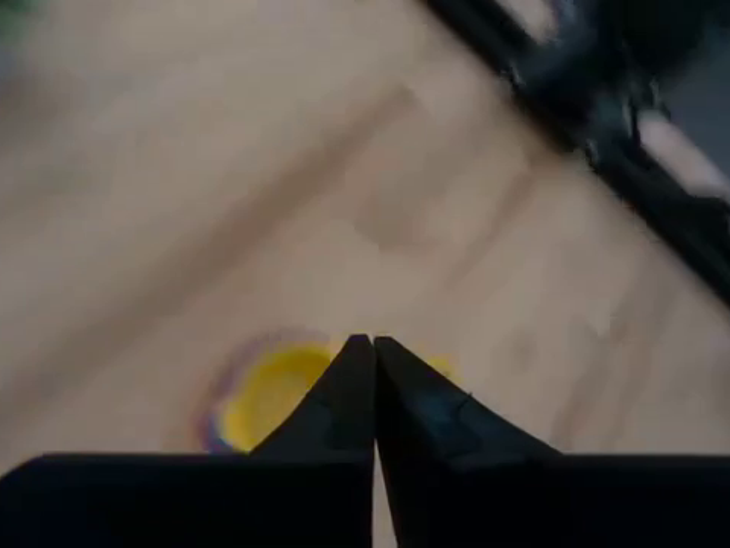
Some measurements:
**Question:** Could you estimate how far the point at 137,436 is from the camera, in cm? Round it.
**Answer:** 25 cm.

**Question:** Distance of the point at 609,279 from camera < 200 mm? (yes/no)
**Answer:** No

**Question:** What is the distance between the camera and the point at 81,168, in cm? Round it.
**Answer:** 30 cm, roughly.

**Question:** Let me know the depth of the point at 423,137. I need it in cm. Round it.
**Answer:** I'd say 44 cm.

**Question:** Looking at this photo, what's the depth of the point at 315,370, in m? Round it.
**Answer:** About 0.25 m from the camera.

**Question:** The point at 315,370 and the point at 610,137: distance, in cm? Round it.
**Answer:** Approximately 42 cm.

